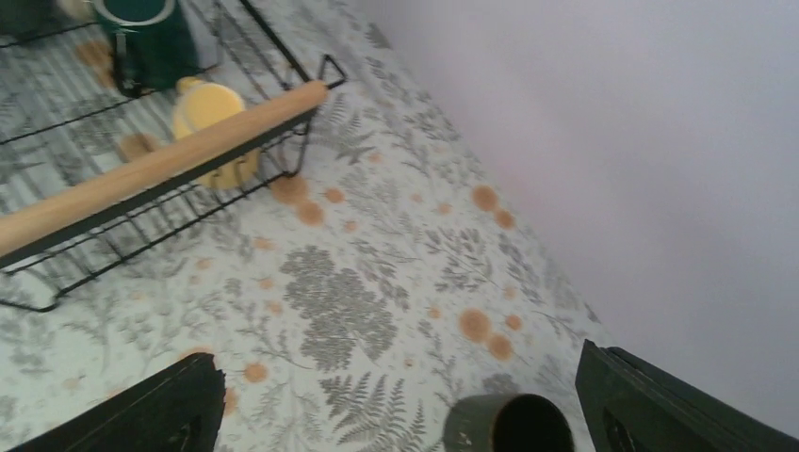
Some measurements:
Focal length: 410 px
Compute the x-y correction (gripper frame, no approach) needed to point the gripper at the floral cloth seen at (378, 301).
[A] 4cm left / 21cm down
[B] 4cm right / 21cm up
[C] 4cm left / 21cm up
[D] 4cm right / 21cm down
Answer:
A
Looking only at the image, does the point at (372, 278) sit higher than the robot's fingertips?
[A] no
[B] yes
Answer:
B
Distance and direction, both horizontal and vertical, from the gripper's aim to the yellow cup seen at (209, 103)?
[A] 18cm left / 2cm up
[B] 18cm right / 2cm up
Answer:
A
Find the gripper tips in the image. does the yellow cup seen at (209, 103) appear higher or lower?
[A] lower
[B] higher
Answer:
B
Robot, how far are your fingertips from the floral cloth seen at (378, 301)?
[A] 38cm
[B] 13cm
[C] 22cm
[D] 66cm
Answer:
A
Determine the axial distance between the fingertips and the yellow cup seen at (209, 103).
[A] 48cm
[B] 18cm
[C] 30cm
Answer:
C
